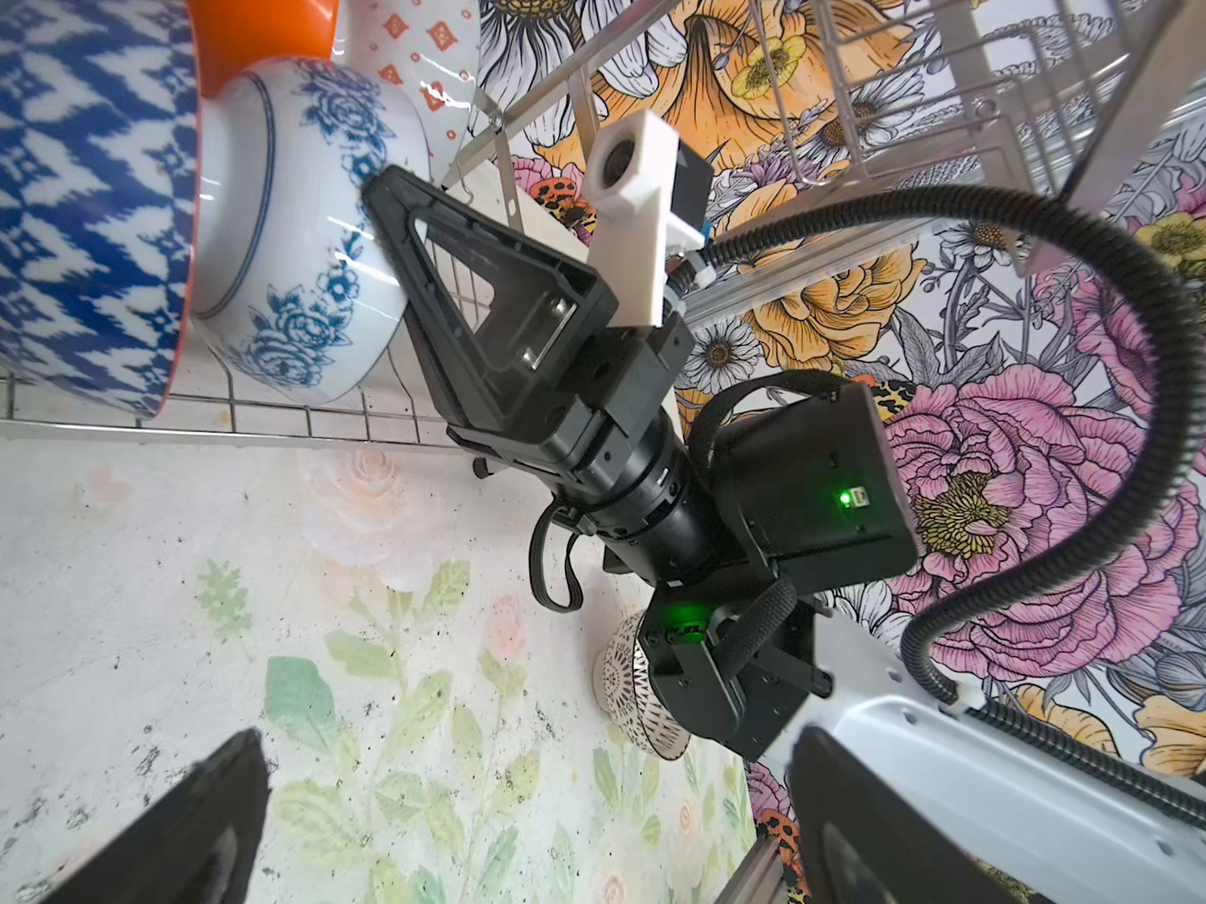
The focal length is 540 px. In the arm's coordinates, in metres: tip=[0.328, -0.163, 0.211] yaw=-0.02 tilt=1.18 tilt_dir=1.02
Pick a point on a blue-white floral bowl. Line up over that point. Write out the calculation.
Blue-white floral bowl: pixel (299, 302)
Going straight down, the gripper lands at: (120, 756)
Gap right in the picture ≈ -0.026 m, after correcting for the viewing angle (in raw pixels, the point is right of the landing spot)
Gap up in the picture ≈ 0.117 m
Picture right, in the arm's axes = (cos(yaw), sin(yaw)) = (cos(-0.02), sin(-0.02)) = (1.000, -0.020)
Picture up, in the arm's axes = (-sin(yaw), cos(yaw)) = (0.020, 1.000)
Move = gap right · picture right + gap up · picture up = -0.026 · (1.000, -0.020) + 0.117 · (0.020, 1.000) = (-0.024, 0.118) m
Target = tip + move = (0.328, -0.163) + (-0.024, 0.118) = (0.304, -0.045) m
Length of the move = √((-0.024)² + 0.118²) = 0.120 m
Lined up before moving (within 0.02 m)? 0.120 ≥ 0.02, so no
